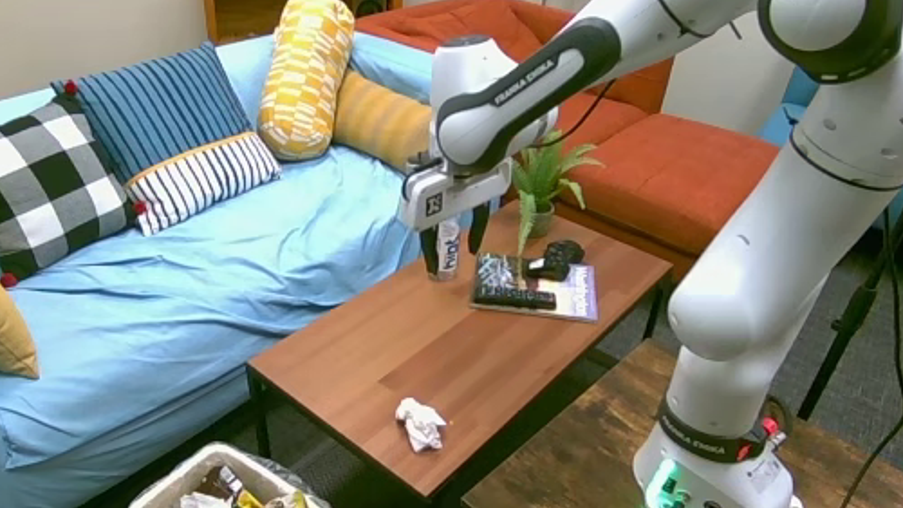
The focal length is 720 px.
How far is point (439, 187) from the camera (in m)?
1.018
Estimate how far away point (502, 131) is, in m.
0.829
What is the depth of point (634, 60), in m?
0.747
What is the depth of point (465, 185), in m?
1.056
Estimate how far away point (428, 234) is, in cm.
106.9
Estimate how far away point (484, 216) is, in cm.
112.6
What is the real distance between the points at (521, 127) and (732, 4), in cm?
23.9
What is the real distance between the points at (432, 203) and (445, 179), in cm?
3.7
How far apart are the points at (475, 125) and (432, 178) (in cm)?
17.2
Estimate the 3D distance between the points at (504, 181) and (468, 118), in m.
0.280
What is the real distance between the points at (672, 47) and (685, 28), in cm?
2.8
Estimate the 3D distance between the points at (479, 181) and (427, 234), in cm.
11.0
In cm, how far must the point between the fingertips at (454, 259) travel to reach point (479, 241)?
5.0
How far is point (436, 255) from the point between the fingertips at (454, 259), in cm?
6.2
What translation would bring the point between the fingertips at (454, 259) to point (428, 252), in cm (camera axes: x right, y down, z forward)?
-4.3, -1.0, -4.6
